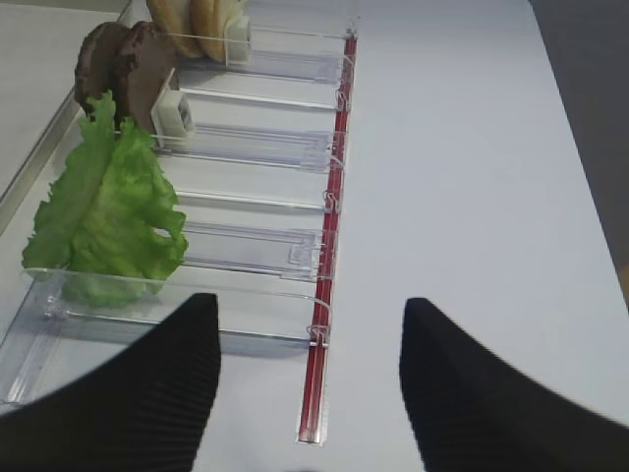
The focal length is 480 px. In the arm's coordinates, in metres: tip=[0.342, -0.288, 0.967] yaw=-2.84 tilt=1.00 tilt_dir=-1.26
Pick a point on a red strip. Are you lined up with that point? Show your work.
Red strip: at (317, 356)
Spot straight below the gripper: (318, 450)
Error right in the picture ≈ 0.000 m
Error up in the picture ≈ 0.052 m
Picture right, in the arm's axes = (cos(yaw), sin(yaw)) = (cos(-2.84), sin(-2.84)) = (-0.955, -0.297)
Picture up, in the arm's axes = (-sin(yaw), cos(yaw)) = (0.297, -0.955)
Move = error right × picture right + error up × picture up = 0.000 × (-0.955, -0.297) + 0.052 × (0.297, -0.955) = (0.015, -0.050) m
Goal = tip + move = (0.342, -0.288) + (0.015, -0.050) = (0.357, -0.338) m
Distance to move = √(0.015² + (-0.050)²) = 0.052 m
Lined up (within 0.02 m)? 0.052 ≥ 0.02, so no
